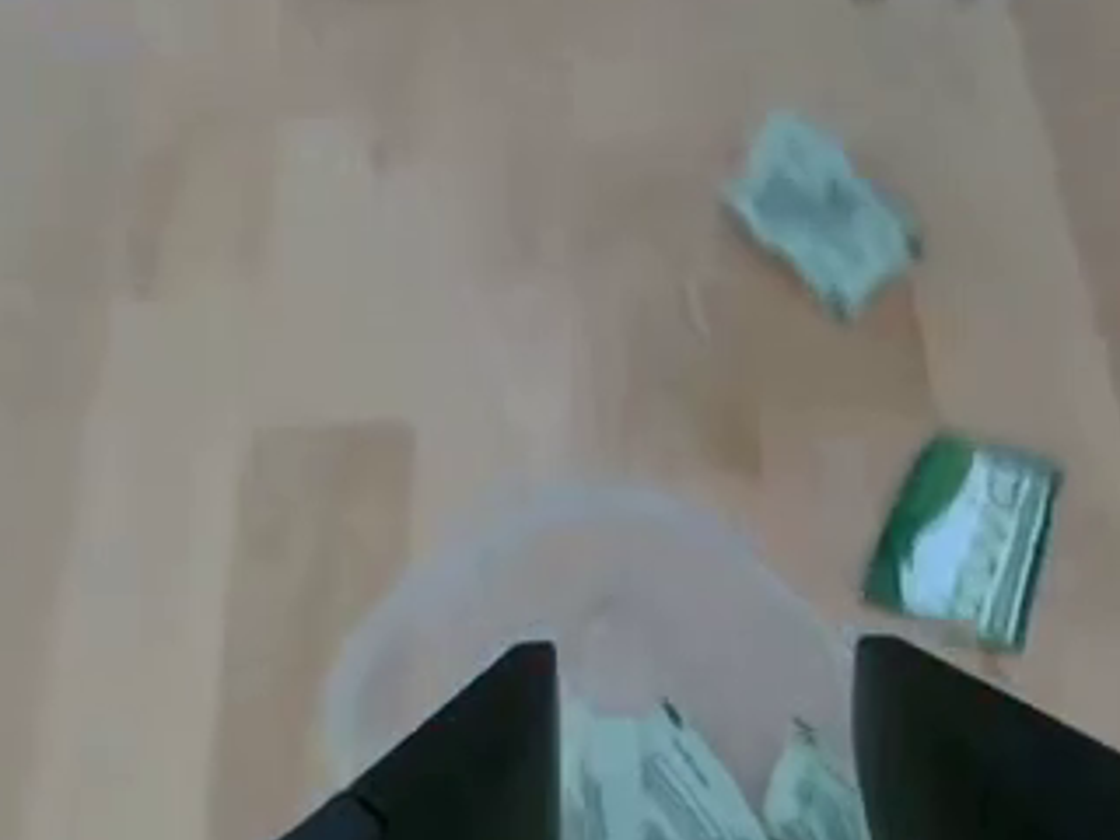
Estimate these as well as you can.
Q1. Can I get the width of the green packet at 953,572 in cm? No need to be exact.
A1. 4 centimeters

